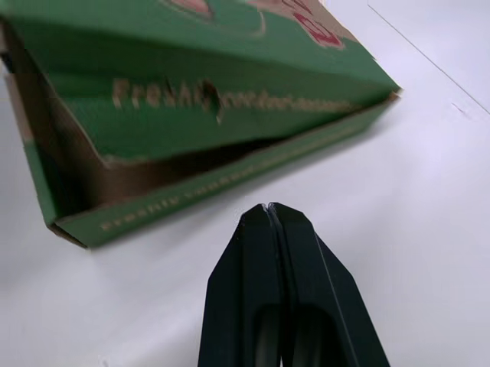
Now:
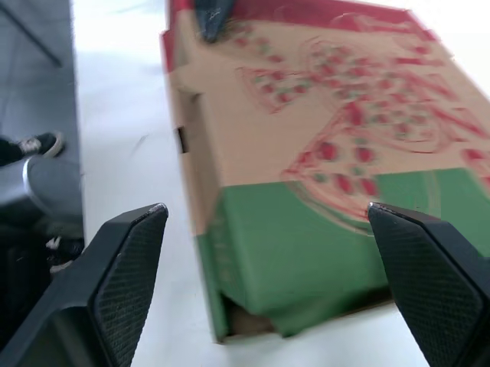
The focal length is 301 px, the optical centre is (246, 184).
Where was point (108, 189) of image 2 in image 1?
out of view
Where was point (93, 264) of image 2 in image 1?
on the gripper
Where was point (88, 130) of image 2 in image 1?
out of view
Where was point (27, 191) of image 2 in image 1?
out of view
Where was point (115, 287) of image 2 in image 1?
on the gripper
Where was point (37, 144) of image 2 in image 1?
out of view
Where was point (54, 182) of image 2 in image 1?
out of view
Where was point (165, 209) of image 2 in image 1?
on the gripper
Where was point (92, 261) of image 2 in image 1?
on the gripper
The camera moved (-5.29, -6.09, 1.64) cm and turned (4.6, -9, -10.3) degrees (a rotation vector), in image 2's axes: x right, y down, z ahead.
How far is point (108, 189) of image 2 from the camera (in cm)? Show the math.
In image 1: out of view, so can't triangulate
Depth: about 21.6 cm
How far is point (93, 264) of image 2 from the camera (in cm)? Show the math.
In image 1: it moves with the camera, so can't triangulate
Depth: about 6.2 cm
